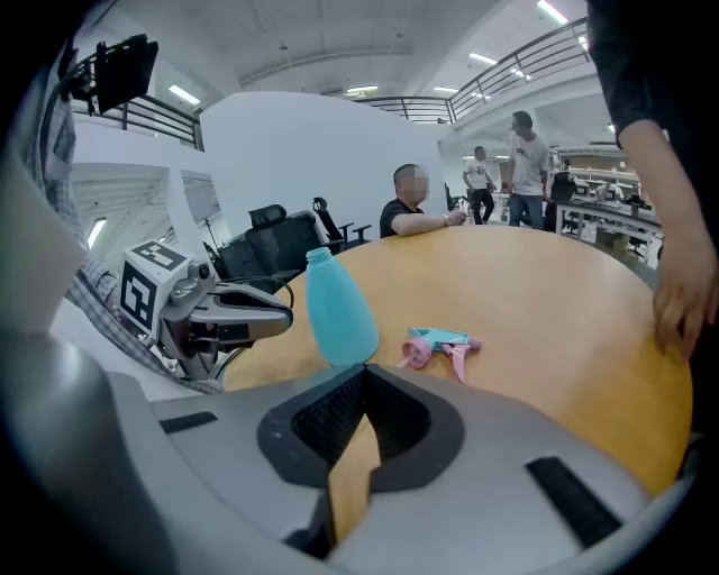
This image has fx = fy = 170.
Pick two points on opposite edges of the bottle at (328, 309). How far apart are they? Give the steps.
Actual span ~ 7.2 cm
Opposite edges: (308, 318), (363, 296)
Span in the image = sqrt((363 - 308)**2 + (318 - 296)**2) = 59 px
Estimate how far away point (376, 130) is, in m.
2.16
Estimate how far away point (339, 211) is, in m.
2.61
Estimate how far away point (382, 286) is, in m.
0.38
